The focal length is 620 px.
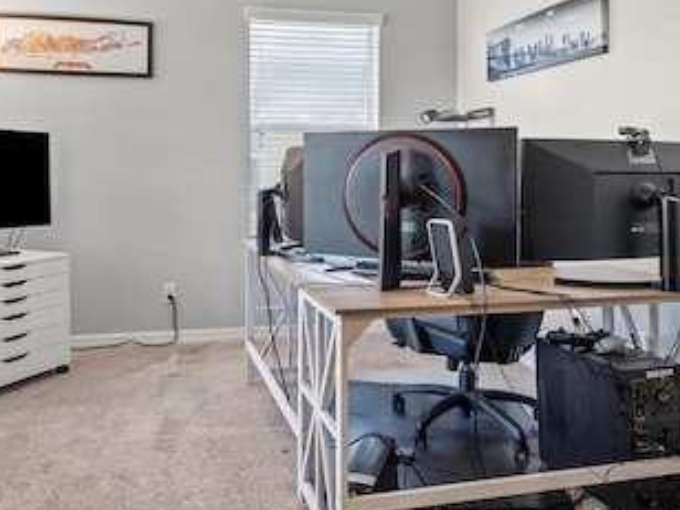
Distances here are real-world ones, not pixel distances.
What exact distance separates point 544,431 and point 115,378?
6.97 ft

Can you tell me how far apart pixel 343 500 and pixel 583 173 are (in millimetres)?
1151

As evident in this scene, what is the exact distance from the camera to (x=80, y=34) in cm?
352

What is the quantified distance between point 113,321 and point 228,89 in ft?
5.36

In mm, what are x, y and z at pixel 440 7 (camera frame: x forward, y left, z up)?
(4173, -687, 1729)

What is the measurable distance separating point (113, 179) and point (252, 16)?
1369mm

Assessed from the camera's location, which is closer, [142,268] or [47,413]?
[47,413]

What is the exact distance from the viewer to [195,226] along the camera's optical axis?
391cm

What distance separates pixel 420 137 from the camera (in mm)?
1821

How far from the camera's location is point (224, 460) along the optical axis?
245 centimetres

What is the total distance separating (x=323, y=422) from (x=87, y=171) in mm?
2548

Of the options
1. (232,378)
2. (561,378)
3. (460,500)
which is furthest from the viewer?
(232,378)

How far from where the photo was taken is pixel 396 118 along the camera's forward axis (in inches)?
165

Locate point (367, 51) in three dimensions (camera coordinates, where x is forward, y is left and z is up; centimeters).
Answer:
(411, -18, 140)

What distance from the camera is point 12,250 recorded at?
128 inches

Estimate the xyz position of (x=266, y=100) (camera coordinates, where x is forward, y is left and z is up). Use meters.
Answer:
(3.95, 0.50, 1.03)

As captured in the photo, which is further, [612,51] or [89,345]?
[89,345]

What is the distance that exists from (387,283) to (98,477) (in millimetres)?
1317

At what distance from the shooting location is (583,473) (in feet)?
6.49

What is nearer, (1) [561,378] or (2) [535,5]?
(1) [561,378]

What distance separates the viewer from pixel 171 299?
3910mm

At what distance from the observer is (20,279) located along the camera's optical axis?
305 cm

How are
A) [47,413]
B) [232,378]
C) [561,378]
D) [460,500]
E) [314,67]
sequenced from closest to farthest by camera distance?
[460,500] < [561,378] < [47,413] < [232,378] < [314,67]
